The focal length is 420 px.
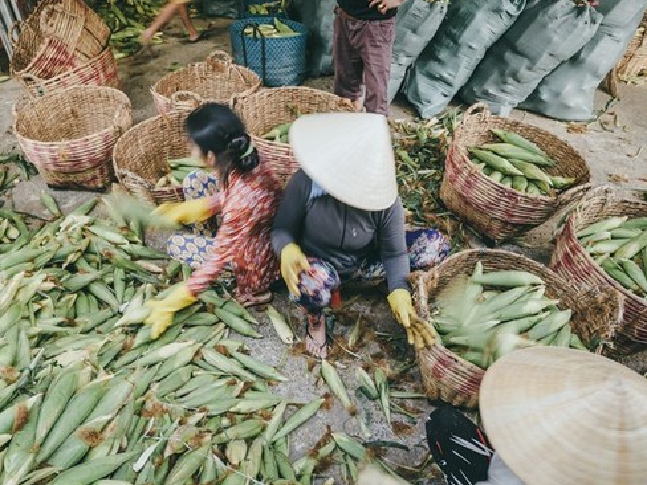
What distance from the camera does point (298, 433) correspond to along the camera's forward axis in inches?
85.8

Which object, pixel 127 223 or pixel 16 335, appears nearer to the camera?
pixel 16 335

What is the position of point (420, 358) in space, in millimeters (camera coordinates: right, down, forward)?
(477, 601, 2219)

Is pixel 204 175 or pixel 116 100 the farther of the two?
pixel 116 100

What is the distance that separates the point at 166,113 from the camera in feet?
11.1

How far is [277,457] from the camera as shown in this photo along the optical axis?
1.94m

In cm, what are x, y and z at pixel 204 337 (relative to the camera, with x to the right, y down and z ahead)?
(-71, 56, 237)

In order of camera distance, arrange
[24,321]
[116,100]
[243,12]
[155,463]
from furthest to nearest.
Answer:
[243,12]
[116,100]
[24,321]
[155,463]

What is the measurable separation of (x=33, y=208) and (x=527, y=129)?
13.2 ft

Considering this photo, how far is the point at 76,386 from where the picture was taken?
1800 millimetres

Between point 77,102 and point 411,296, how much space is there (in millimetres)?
3359

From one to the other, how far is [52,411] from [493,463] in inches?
70.3

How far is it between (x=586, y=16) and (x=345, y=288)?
3.16 metres

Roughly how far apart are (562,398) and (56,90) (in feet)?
13.9

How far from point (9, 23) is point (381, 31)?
13.9 feet

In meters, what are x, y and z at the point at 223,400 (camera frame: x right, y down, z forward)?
(-0.53, 0.82, 2.07)

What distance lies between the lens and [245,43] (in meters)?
4.43

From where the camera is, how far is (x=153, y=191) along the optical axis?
285cm

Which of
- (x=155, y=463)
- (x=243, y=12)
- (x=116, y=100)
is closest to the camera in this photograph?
(x=155, y=463)

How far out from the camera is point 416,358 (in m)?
2.54

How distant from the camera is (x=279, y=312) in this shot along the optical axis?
2797 millimetres

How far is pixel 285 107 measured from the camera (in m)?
3.68

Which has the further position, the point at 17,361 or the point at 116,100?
the point at 116,100
